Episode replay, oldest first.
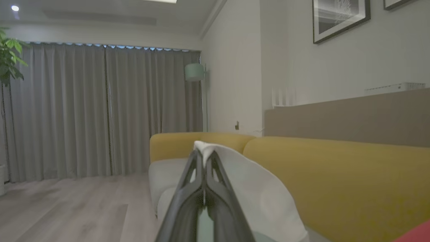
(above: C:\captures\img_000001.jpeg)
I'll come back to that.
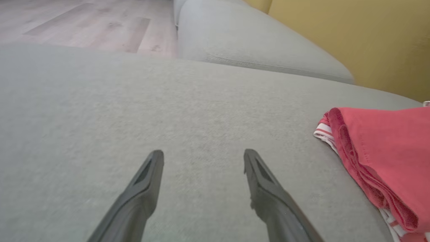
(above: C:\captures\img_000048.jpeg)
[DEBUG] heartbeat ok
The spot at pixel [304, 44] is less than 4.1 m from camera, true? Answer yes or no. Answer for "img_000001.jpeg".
Yes.
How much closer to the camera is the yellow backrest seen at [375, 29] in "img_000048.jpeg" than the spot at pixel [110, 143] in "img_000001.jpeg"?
2.4 m.
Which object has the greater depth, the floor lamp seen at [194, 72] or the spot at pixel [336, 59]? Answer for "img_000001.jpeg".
The floor lamp seen at [194, 72].
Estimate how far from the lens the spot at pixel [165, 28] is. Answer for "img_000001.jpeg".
3.4 m.
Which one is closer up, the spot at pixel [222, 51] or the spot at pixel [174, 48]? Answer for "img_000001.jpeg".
The spot at pixel [222, 51].
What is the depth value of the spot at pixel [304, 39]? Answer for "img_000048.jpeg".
0.9 m.
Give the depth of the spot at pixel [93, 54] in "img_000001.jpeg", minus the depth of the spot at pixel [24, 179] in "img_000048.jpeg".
3.0 m.
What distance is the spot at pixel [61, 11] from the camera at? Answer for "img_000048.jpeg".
1.8 m.
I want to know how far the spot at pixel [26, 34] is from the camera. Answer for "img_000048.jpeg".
1.3 m.
